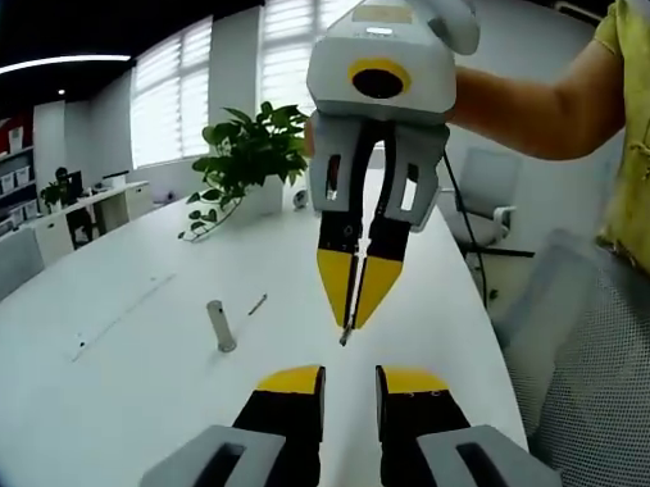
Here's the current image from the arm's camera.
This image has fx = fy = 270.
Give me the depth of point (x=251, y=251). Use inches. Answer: 22.9
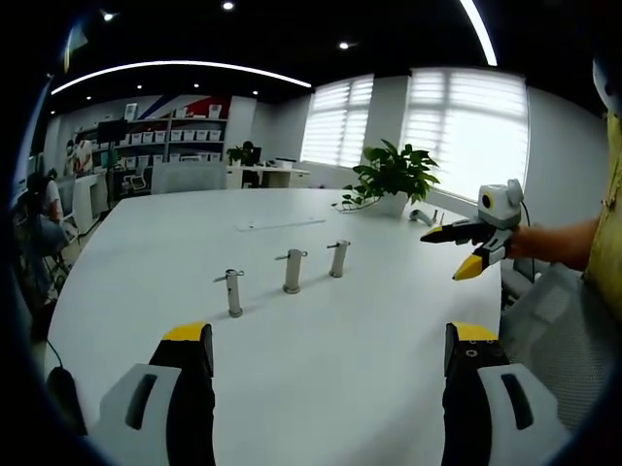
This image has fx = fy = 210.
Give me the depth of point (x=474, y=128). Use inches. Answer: 66.0
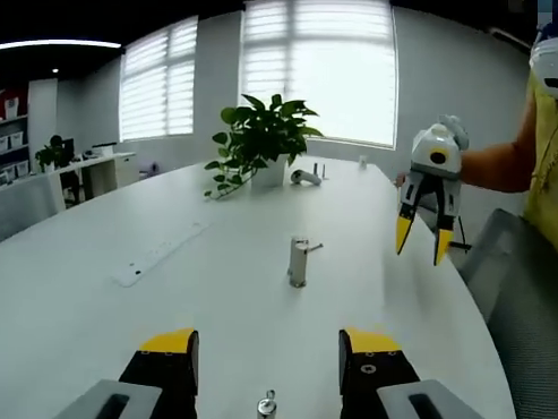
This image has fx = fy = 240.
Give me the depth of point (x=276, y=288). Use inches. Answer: 13.5
